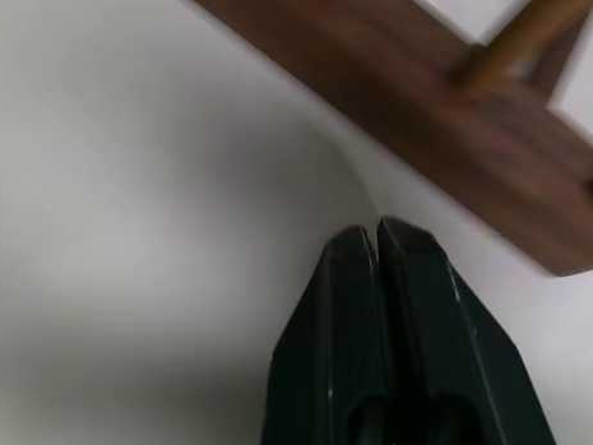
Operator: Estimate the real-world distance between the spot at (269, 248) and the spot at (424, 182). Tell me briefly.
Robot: Approximately 3.7 cm.
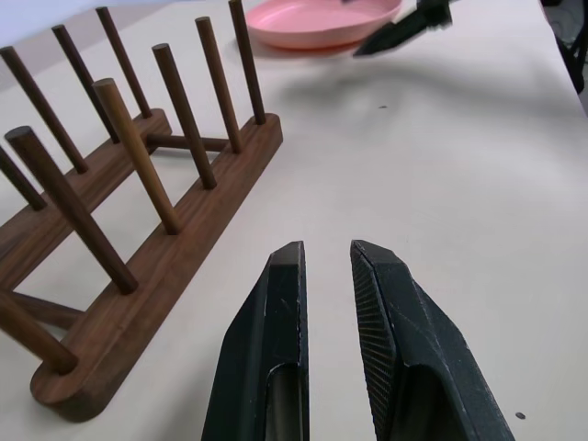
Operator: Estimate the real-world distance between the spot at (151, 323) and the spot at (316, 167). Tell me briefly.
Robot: Approximately 14.0 cm.
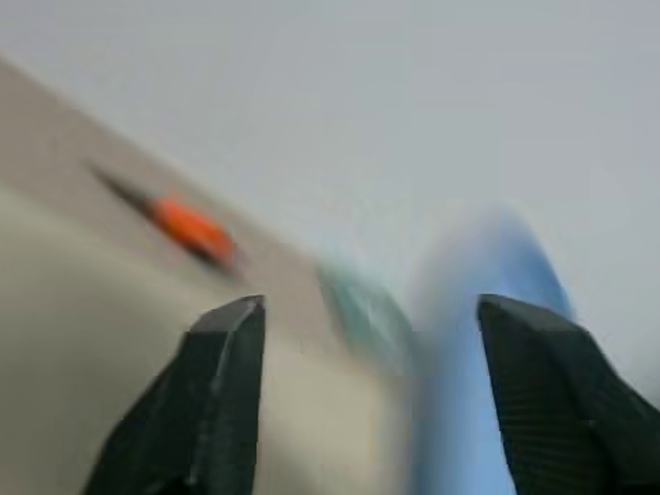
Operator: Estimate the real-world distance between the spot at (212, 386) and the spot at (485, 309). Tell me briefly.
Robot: Approximately 5.2 cm.
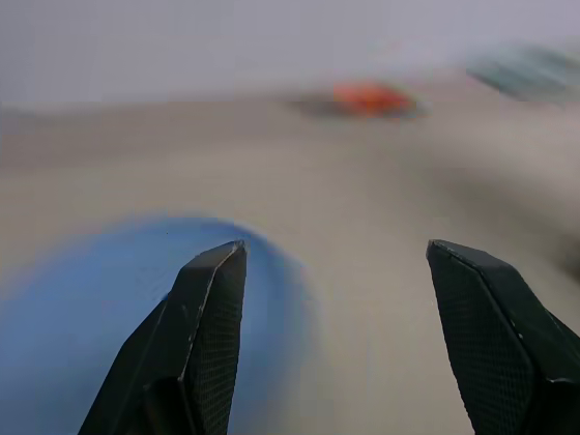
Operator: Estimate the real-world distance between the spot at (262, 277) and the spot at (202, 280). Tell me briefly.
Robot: Approximately 20.1 cm.
